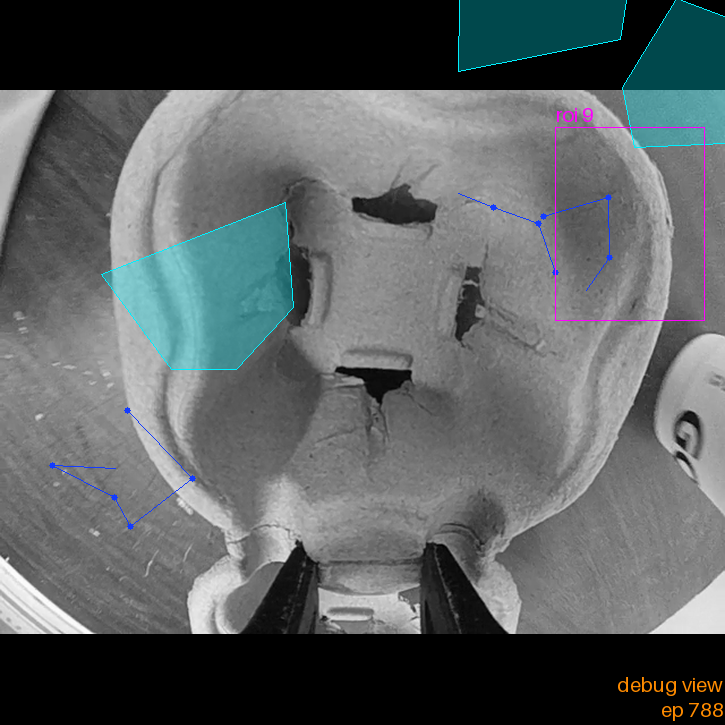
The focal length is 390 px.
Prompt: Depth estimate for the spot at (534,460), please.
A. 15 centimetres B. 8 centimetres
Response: B. 8 centimetres

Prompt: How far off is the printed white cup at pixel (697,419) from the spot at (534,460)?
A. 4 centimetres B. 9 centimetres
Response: B. 9 centimetres

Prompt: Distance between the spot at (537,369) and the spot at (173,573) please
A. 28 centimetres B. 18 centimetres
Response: B. 18 centimetres

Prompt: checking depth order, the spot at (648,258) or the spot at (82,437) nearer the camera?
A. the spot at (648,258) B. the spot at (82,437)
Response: A. the spot at (648,258)

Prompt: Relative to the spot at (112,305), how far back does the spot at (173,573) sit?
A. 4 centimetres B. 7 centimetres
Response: A. 4 centimetres

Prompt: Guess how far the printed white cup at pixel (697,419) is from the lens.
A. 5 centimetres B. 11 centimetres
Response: B. 11 centimetres

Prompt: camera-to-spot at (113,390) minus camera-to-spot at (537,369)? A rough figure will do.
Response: 4 centimetres

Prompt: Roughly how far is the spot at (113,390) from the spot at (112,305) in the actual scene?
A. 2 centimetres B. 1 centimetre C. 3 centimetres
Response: C. 3 centimetres

